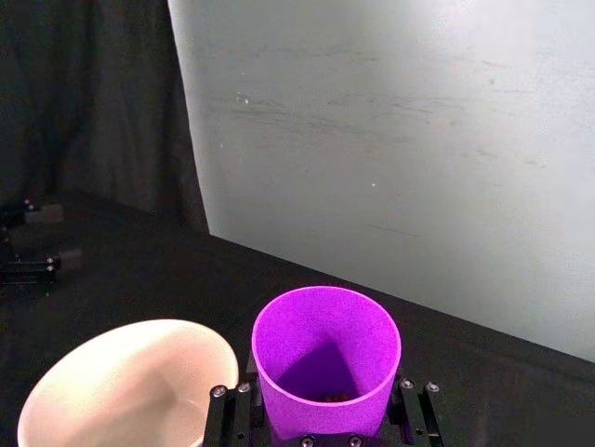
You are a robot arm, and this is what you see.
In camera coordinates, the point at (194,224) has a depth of 91.0 centimetres.
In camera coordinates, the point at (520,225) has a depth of 62.8 centimetres.
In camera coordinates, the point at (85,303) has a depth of 44.8 centimetres.
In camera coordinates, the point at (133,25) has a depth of 76.4 centimetres.
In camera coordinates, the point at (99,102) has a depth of 80.8 centimetres.
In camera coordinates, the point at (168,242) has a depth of 58.6 centimetres.
